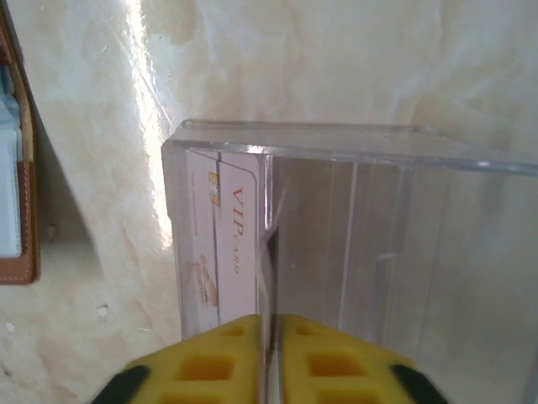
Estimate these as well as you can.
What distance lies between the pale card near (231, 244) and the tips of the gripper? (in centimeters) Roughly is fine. 5
